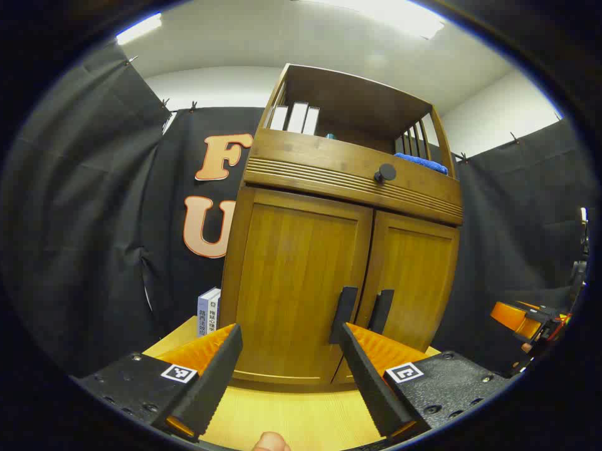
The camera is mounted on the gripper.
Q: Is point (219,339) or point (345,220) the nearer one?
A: point (219,339)
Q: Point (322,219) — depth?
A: roughly 371 mm
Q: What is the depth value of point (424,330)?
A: roughly 368 mm
